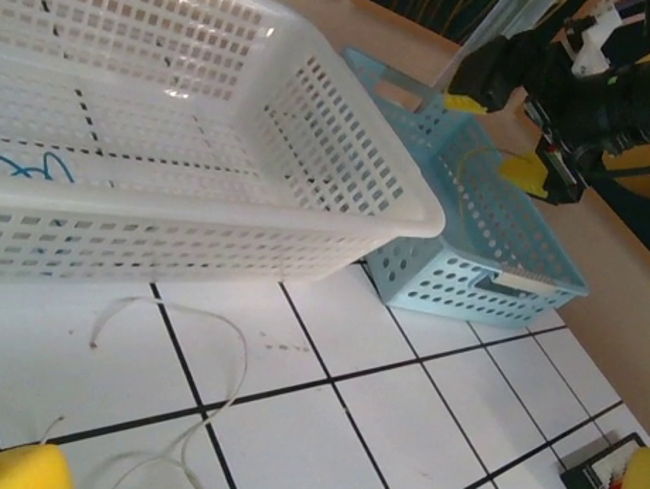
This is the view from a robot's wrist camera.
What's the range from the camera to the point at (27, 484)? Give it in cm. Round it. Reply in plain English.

The distance from the camera to the point at (27, 484) is 8 centimeters.

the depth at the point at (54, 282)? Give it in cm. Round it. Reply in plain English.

The z-distance from the camera to the point at (54, 282) is 30 centimeters.

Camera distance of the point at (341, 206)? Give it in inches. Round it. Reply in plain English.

The point at (341, 206) is at a depth of 17 inches.

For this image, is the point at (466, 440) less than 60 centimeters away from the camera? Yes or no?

Yes

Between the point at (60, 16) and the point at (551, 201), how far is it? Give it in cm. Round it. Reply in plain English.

In the real scene, the point at (551, 201) and the point at (60, 16) are separated by 41 centimeters, point to point.

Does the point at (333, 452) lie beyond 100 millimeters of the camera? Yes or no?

Yes

